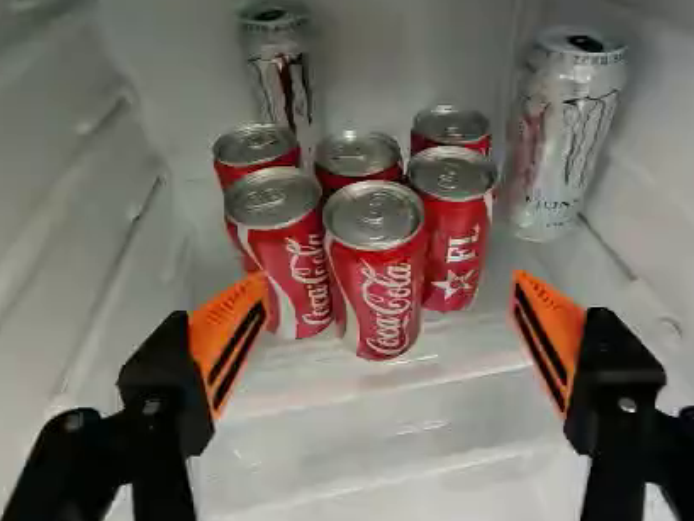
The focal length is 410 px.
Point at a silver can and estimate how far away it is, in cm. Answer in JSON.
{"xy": [570, 78], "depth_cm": 24.7}
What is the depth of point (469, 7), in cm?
37.9
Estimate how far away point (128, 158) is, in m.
0.348
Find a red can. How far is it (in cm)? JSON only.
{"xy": [375, 248], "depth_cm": 19.2}
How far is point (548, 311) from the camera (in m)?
0.155
